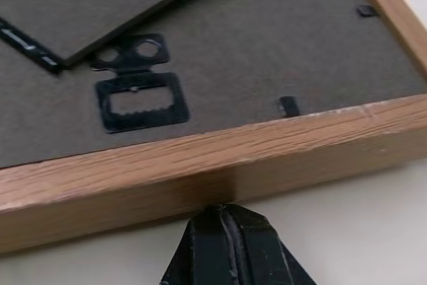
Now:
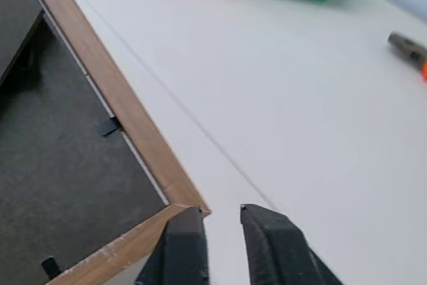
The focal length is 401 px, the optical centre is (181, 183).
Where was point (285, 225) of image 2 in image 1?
on the gripper
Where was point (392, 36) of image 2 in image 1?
out of view
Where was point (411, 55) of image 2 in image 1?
out of view
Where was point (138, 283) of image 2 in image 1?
on the gripper
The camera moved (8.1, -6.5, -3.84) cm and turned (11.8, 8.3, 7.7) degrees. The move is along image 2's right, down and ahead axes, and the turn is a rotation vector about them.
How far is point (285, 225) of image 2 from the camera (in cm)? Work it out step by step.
In image 1: it moves with the camera, so can't triangulate
Estimated depth ≈ 7.9 cm
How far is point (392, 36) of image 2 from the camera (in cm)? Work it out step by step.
In image 1: out of view, so can't triangulate
Estimated depth ≈ 45.0 cm
